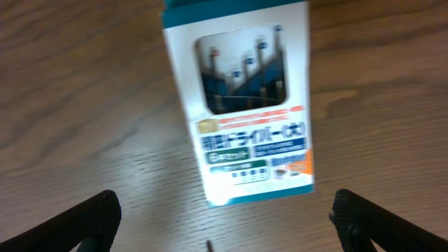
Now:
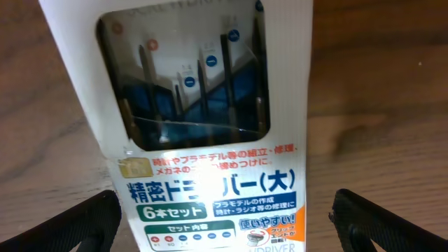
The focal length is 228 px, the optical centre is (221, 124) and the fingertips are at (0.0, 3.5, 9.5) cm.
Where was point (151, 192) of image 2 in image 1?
[216, 142]
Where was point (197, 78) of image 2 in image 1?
[241, 71]
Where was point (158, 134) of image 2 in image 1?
[220, 105]
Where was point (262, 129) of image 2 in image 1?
[281, 98]
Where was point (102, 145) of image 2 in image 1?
[187, 113]
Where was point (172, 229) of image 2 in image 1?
[228, 169]
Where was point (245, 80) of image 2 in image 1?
[271, 71]
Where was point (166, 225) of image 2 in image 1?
[224, 166]
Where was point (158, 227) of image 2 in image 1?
[219, 167]
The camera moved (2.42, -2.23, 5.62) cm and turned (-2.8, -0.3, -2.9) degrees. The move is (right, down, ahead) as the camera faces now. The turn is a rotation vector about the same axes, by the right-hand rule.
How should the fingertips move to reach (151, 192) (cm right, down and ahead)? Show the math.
In image 1: (216, 142)
Lens distortion: small
Corrected for the turn = (216, 142) rotated by (2.8, 0.3, 2.9) degrees = (217, 131)
Disparity in x = 217 − 151 = 66 px
Pixels from centre = 217 − 221 = -4 px
Depth = (focal length × move right − pixels from centre × move ahead) ÷ disparity = (228 × 2.42 − (-4) × 5.62) ÷ 66 = (551.76 − (-22.48)) ÷ 66 = 574.24 ÷ 66 = 8.7 cm
Right of the camera = (x − centre x) × depth ÷ focal length = (151 − 221) × 8.7 ÷ 228 = -2.7 cm
Down from the camera = (y − centre y) × depth ÷ focal length = (192 − 124) × 8.7 ÷ 228 = 2.6 cm
From the fingertips = (right, down, depth) − fingertips = (-2.7, 2.6, 8.7) − (0.0, 3.5, 9.5) = (-2.7, -0.9, -0.8) cm
Would the fingertips close on that exact spot? maybe
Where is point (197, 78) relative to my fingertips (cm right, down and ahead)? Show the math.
In image 1: (241, 71)
Lens distortion: small
Corrected for the turn = (241, 71) rotated by (2.8, 0.3, 2.9) degrees = (245, 60)
Disparity in x = 245 − 197 = 48 px
Pixels from centre = 245 − 221 = 24 px
Depth = (focal length × move right − pixels from centre × move ahead) ÷ disparity = (228 × 2.42 − 24 × 5.62) ÷ 48 = (551.76 − 134.88) ÷ 48 = 416.88 ÷ 48 = 8.7 cm
Right of the camera = (x − centre x) × depth ÷ focal length = (197 − 221) × 8.7 ÷ 228 = -0.9 cm
Down from the camera = (y − centre y) × depth ÷ focal length = (78 − 124) × 8.7 ÷ 228 = -1.8 cm
From the fingertips = (right, down, depth) − fingertips = (-0.9, -1.8, 8.7) − (0.0, 3.5, 9.5) = (-0.9, -5.3, -0.8) cm
Would the fingertips close on that exact spot? no
